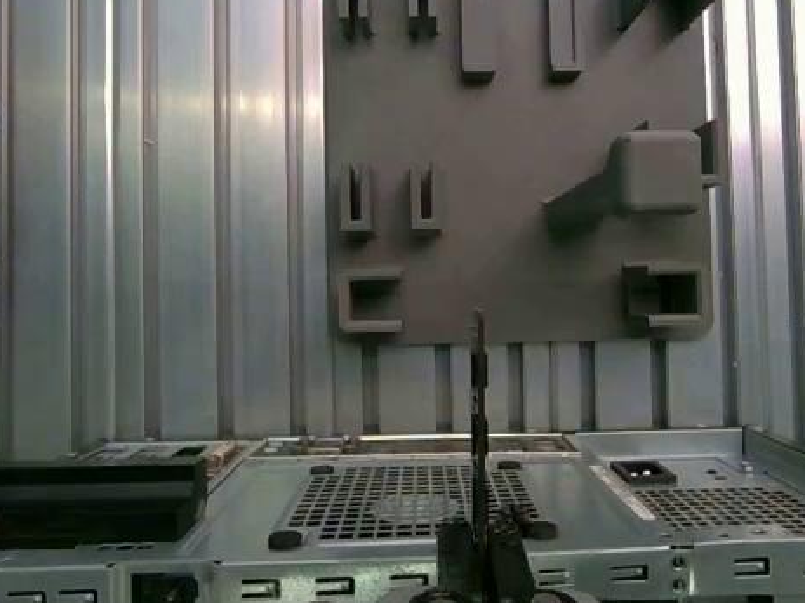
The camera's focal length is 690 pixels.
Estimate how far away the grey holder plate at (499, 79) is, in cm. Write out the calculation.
True size ≈ 20.0 cm
Edge pixels: (327, 150), (714, 136)
Apparent size = sqrt((714 - 327)^2 + (150 - 136)^2) = 387 px
Depth = focal length * true size / apparent size = 690 * 20.0 / 387 = 35.7 cm
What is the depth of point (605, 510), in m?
0.242
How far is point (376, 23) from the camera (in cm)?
37.4
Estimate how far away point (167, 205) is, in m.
0.374
